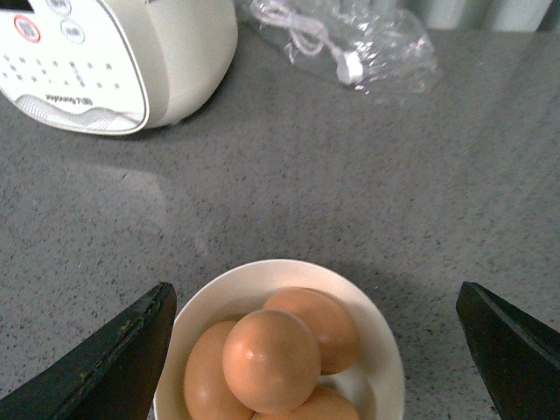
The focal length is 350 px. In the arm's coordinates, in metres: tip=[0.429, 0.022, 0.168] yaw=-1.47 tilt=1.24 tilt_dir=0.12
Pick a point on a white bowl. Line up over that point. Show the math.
White bowl: at (372, 384)
Where the gripper would land: (308, 357)
Error right in the picture ≈ 0.032 m
Error up in the picture ≈ 0.002 m
Picture right, in the arm's axes = (cos(yaw), sin(yaw)) = (cos(-1.47), sin(-1.47)) = (0.101, -0.995)
Picture up, in the arm's axes = (-sin(yaw), cos(yaw)) = (0.995, 0.101)
Move = error right × picture right + error up × picture up = 0.032 × (0.101, -0.995) + 0.002 × (0.995, 0.101) = (0.005, -0.032) m
Goal = tip + move = (0.429, 0.022) + (0.005, -0.032) = (0.434, -0.010) m
Distance to move = √(0.005² + (-0.032)²) = 0.032 m
Lined up before moving (within 0.02 m)? 0.032 ≥ 0.02, so no
